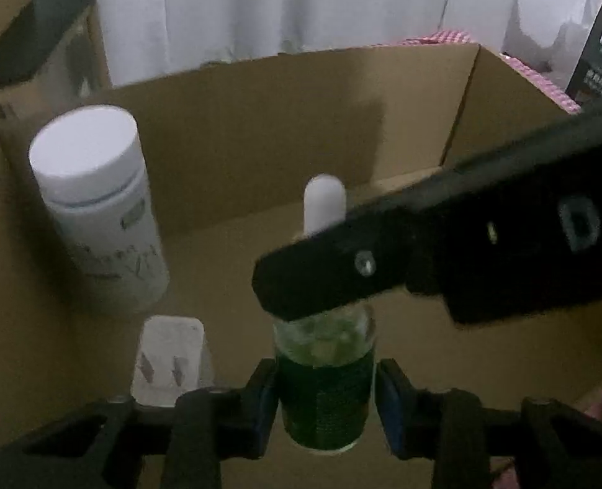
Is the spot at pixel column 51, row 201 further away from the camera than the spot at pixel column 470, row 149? No
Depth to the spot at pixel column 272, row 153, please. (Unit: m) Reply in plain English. I'd estimate 0.285 meters.
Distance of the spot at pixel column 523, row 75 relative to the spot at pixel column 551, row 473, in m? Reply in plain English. Approximately 0.269 meters.
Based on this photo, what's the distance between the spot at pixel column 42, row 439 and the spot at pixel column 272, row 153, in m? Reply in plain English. Straight line: 0.232 meters.
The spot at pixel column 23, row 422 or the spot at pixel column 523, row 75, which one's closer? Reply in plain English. The nearer one is the spot at pixel column 23, row 422.
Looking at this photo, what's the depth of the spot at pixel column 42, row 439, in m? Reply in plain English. It's 0.075 meters away.
